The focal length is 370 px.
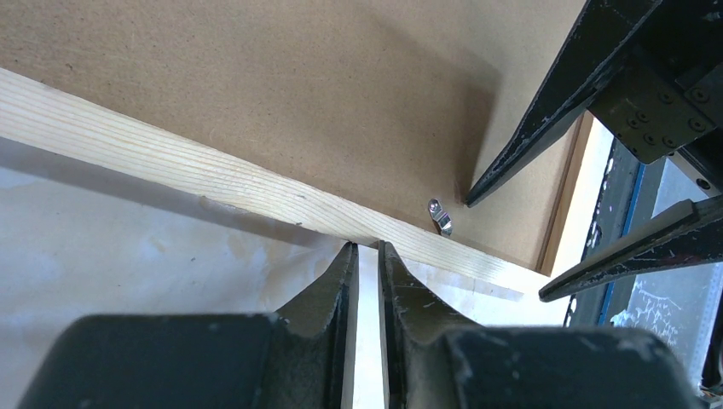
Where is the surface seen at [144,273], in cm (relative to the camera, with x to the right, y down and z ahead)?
(-7.2, 2.2, 11.7)

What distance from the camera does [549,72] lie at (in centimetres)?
14.4

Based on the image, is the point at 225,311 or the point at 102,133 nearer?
the point at 102,133

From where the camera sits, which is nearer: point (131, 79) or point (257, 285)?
point (131, 79)

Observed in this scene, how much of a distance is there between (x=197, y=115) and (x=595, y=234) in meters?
0.330

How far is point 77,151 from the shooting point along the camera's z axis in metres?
0.094

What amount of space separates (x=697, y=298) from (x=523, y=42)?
1.899 ft

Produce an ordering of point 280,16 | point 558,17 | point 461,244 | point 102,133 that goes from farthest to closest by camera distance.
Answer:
point 558,17, point 461,244, point 280,16, point 102,133

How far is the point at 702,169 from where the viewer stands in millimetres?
156

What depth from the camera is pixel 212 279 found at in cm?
13.0

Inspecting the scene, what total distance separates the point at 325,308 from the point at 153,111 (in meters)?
0.078

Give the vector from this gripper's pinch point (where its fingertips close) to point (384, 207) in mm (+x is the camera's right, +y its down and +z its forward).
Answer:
(8, -18, 13)

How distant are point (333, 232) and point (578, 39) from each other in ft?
0.364

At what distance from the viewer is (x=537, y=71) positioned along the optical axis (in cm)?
21.6

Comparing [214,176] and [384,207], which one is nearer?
[214,176]

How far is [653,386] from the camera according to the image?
0.097ft

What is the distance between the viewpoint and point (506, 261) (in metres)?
0.222

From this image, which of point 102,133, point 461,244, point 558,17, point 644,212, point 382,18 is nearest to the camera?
point 102,133

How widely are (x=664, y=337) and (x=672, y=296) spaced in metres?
0.053

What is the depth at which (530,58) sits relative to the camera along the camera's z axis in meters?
0.210

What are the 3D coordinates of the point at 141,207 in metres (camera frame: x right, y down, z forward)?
(-0.071, 0.001, 0.114)

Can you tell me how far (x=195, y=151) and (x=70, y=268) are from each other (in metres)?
0.049

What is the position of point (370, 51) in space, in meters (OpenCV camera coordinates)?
(0.001, -0.062, 0.148)

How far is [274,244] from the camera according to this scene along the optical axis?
5.61 inches

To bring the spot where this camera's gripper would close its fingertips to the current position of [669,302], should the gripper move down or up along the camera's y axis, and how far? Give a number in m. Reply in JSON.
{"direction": "down", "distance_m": 0.105}

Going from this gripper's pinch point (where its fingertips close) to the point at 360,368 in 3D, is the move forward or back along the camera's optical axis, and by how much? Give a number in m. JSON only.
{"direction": "forward", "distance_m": 0.029}

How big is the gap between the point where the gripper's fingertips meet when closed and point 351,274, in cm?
3.8
